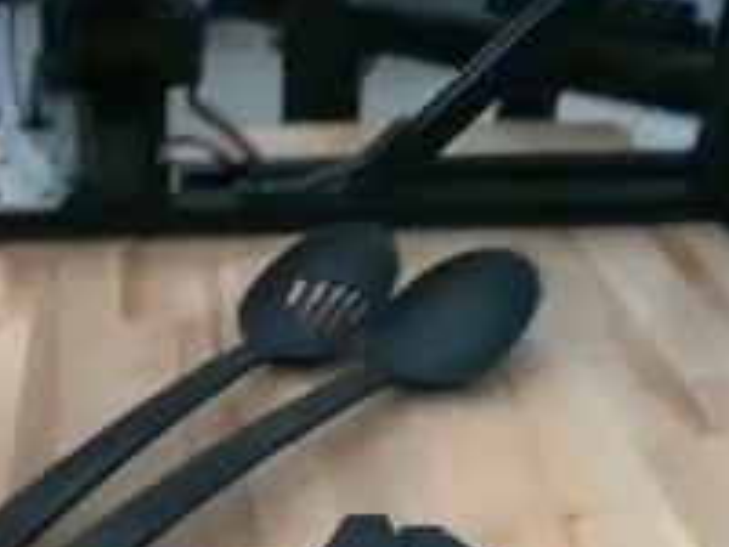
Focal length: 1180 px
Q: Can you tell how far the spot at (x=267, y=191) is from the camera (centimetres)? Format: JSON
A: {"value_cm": 71.7}
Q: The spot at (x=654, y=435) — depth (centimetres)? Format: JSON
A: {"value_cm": 54.5}
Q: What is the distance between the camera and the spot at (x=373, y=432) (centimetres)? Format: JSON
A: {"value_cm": 53.2}
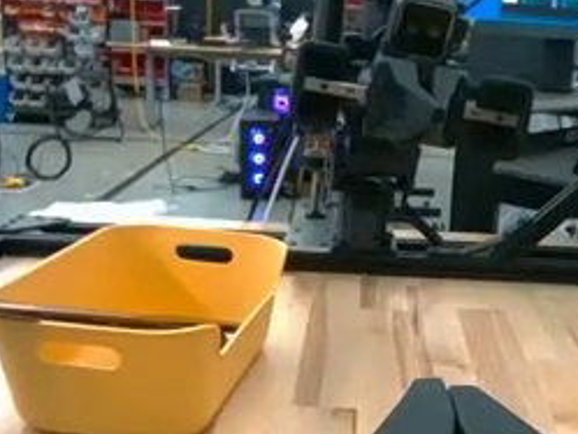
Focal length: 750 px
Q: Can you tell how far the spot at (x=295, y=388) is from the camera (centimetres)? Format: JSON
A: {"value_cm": 45.2}
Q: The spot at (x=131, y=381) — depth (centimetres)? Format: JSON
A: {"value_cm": 39.6}
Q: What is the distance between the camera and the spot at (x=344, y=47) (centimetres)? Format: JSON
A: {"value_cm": 56.3}
